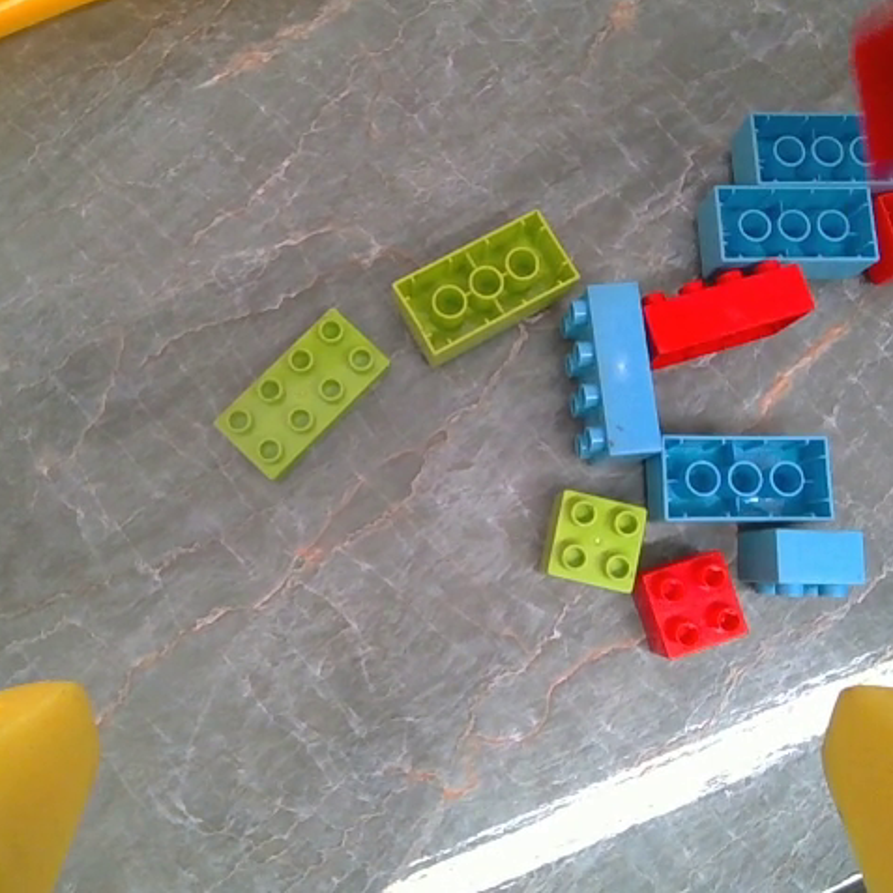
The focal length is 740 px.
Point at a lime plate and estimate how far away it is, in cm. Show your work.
Position in the image: (302, 390)
Opposite edges: (242, 453), (362, 333)
Size in the image = sqrt((362 - 242)^2 + (453 - 333)^2) = 170 px
Physical size: about 6.4 cm
Distance = focal length * physical size / size in the image = 740 * 6.4 / 170 = 27.9 cm
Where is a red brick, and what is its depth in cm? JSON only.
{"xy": [727, 311], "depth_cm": 27.0}
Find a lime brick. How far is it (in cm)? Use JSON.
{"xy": [485, 289], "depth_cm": 28.8}
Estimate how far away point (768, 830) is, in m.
0.272
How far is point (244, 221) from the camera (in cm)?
29.8
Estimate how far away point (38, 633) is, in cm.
26.8
